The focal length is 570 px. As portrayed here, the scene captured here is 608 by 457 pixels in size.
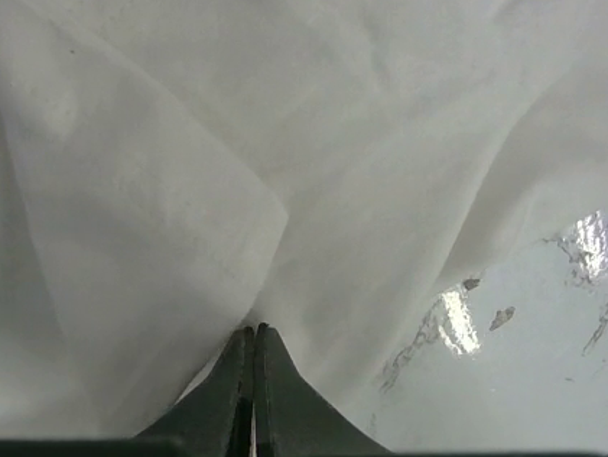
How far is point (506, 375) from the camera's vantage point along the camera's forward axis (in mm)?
224

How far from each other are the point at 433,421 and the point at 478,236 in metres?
0.085

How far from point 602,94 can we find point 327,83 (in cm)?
8.6

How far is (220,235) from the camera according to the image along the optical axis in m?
0.143

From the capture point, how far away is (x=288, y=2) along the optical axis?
0.416 feet

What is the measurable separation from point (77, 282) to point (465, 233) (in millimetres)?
114

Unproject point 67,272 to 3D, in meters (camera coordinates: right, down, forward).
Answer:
(-0.058, 0.011, 0.135)

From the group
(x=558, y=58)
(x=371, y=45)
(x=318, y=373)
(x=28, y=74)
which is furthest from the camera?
(x=318, y=373)

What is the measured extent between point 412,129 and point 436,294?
62mm

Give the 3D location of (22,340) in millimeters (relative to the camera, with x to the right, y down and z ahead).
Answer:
(-73, 29, 141)

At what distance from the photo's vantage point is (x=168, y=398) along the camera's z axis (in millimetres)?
157

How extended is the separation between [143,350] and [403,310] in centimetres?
8.1

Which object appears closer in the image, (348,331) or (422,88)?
(422,88)

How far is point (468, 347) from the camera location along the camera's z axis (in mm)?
208

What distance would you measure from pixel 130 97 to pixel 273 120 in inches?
1.35

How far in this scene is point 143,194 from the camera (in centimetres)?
12.9

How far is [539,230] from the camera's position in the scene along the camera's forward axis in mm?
188

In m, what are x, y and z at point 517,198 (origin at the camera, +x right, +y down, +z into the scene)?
(0.064, -0.009, 0.175)

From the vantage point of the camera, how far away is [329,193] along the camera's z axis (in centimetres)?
15.2

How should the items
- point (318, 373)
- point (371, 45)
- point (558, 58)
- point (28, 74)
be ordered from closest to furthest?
point (28, 74) → point (371, 45) → point (558, 58) → point (318, 373)

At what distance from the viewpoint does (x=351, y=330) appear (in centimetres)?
17.6

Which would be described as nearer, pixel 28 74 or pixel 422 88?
pixel 28 74

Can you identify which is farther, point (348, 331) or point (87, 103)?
point (348, 331)
